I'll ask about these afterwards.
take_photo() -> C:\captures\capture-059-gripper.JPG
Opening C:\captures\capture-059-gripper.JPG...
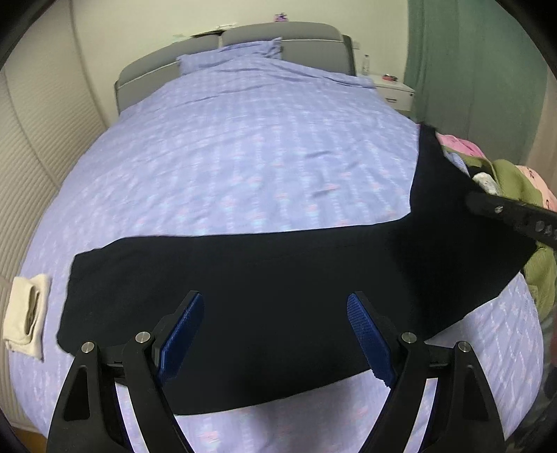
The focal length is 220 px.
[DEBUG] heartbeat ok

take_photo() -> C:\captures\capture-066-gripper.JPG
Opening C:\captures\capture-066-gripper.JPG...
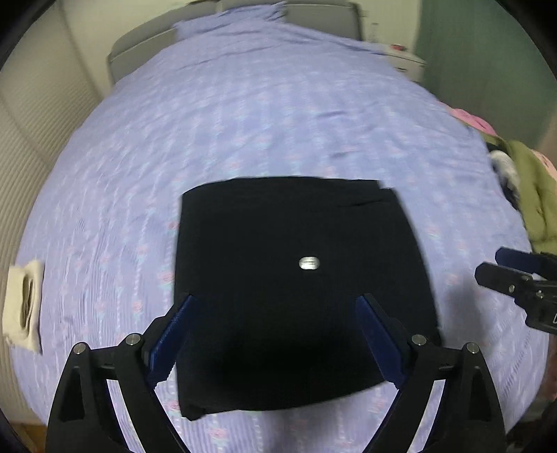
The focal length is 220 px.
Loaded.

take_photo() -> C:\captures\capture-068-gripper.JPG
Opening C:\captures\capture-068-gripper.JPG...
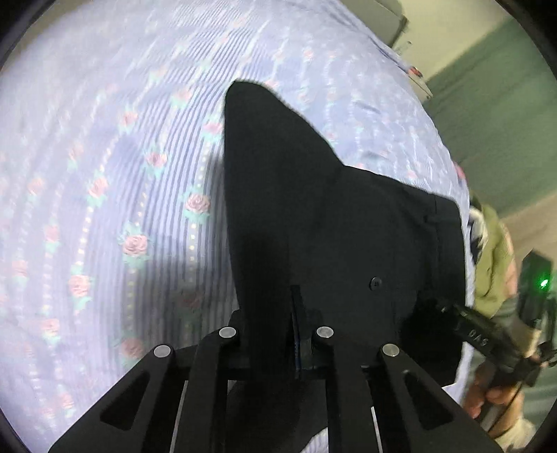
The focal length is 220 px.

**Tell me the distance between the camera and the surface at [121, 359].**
approx. 0.113m

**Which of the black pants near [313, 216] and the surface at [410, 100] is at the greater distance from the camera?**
the surface at [410, 100]

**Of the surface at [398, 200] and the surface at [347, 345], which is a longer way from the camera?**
the surface at [398, 200]

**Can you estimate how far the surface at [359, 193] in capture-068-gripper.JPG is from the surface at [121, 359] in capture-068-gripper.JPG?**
approx. 0.258m

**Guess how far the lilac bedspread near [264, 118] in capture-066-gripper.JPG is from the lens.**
approx. 0.399m

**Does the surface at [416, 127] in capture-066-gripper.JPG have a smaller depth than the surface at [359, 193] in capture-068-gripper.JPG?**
nope

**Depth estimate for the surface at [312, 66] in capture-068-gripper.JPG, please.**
approx. 0.311m

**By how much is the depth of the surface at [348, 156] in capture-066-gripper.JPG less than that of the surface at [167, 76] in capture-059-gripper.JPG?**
0.748m

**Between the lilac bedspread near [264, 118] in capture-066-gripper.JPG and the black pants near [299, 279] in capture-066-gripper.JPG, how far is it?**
approx. 0.325m

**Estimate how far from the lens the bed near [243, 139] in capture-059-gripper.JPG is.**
approx. 0.529m

